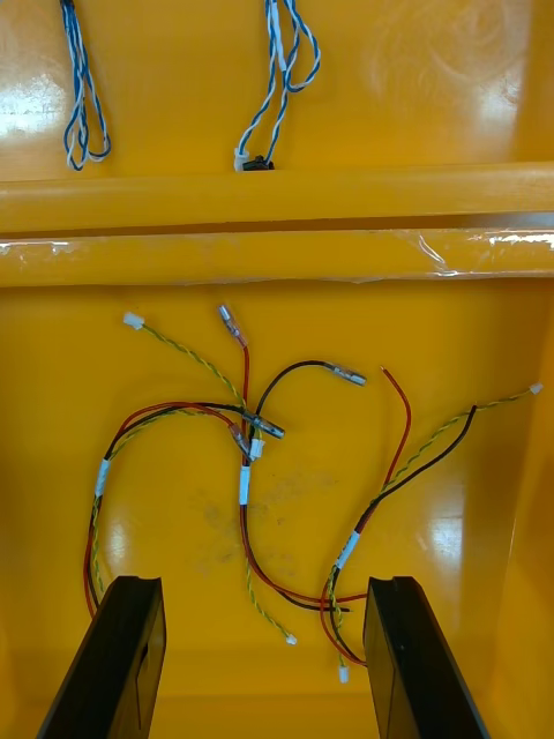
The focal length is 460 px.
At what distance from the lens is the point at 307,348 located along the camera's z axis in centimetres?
22.3

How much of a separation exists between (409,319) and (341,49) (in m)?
0.119

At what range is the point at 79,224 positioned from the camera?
0.473 feet

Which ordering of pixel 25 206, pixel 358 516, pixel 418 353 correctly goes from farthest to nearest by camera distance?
pixel 358 516 → pixel 418 353 → pixel 25 206

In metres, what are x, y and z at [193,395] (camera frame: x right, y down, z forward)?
(-0.037, 0.013, 0.229)

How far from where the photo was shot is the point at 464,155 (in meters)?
0.197

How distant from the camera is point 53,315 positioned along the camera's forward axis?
217mm

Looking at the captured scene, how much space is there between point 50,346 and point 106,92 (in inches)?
4.58

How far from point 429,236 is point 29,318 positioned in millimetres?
182

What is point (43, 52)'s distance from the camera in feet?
0.603

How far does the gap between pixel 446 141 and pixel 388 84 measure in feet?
0.112

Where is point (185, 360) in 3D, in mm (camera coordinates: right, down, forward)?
(-40, -4, 224)

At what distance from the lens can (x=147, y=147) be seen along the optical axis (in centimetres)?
19.5

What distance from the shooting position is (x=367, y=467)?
0.243 m

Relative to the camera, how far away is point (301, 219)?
14.4cm

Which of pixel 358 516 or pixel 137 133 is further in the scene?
pixel 358 516

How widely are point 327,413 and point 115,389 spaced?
0.107 metres

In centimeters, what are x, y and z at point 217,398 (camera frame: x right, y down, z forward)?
(-2.5, 1.5, 23.0)

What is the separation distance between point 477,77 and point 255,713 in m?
0.366

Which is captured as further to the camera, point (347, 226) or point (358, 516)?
point (358, 516)

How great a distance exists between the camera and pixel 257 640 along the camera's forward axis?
0.909 ft

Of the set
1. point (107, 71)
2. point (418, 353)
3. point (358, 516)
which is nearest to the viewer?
point (107, 71)

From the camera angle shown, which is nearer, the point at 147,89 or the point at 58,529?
the point at 147,89
